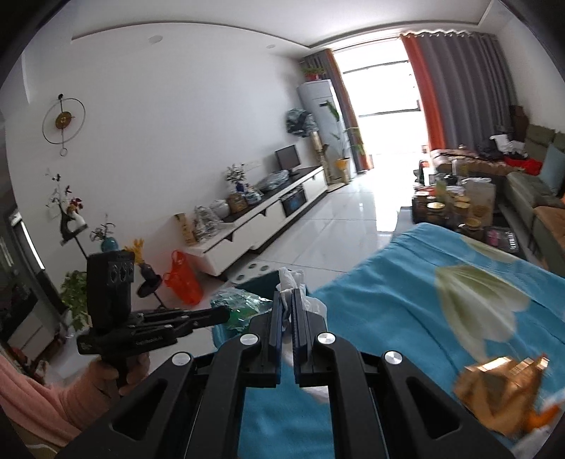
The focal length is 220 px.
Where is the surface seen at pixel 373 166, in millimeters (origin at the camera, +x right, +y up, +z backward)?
(1548, 1380, -3411)

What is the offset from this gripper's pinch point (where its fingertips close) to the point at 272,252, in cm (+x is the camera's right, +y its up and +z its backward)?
(-11.3, -3.1, -188.2)

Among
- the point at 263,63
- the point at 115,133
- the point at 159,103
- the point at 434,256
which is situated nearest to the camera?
the point at 434,256

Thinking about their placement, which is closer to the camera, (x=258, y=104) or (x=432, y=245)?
(x=432, y=245)

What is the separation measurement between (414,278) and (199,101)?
232.1cm

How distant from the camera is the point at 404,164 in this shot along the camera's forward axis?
3.129 meters

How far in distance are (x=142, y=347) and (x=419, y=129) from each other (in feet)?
12.976

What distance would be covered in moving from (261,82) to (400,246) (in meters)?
2.955

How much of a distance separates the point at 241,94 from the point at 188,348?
8.528 ft

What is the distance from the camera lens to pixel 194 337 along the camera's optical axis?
1308mm

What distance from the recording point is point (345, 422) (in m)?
0.041

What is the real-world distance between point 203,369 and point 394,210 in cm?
229.4

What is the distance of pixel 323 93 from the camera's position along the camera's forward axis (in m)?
2.658

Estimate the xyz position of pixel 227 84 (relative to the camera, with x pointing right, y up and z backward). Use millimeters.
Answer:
(-651, 1826, -1912)

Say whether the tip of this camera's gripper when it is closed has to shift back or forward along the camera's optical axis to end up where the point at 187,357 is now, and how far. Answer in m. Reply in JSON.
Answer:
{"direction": "back", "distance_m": 0.063}

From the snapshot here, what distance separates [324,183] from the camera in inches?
113.04

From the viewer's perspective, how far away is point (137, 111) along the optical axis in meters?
1.283

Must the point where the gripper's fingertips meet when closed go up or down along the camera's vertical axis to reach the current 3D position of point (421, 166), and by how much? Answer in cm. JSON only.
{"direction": "up", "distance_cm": 59.2}

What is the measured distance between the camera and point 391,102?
265.7 centimetres

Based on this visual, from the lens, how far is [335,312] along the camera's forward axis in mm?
268

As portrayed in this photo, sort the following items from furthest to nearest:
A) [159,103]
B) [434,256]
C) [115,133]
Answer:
[159,103], [115,133], [434,256]

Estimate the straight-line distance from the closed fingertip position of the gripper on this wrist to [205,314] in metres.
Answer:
0.130

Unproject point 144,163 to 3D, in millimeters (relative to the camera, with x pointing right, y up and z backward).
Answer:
(-1157, 669, -1425)

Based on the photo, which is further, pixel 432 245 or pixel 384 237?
pixel 384 237

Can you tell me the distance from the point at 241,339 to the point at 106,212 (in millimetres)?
1793

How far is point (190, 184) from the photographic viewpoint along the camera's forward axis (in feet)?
5.816
